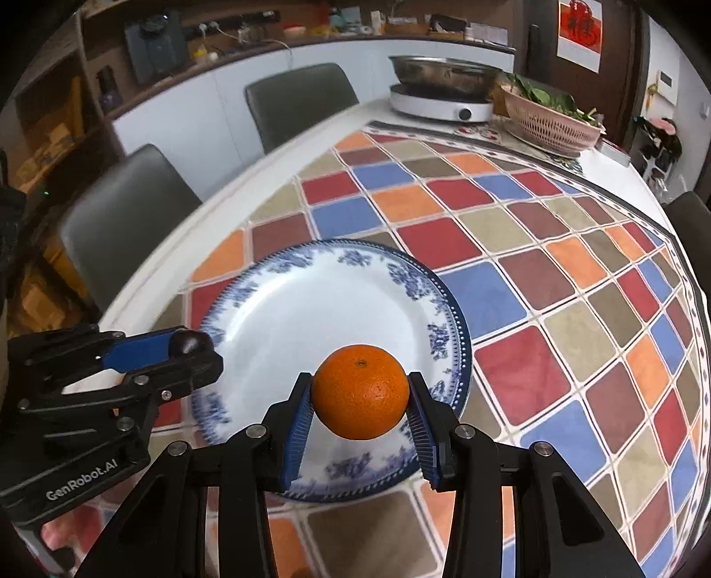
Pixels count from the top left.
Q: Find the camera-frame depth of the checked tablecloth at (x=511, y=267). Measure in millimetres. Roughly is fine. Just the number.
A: 233
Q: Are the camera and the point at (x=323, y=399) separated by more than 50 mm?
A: yes
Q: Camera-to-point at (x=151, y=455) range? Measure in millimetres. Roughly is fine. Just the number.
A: 156
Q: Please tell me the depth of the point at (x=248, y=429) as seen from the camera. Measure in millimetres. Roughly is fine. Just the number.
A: 76
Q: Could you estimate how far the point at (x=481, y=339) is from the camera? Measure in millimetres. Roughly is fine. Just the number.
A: 196
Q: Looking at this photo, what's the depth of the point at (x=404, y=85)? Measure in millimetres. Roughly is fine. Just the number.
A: 477
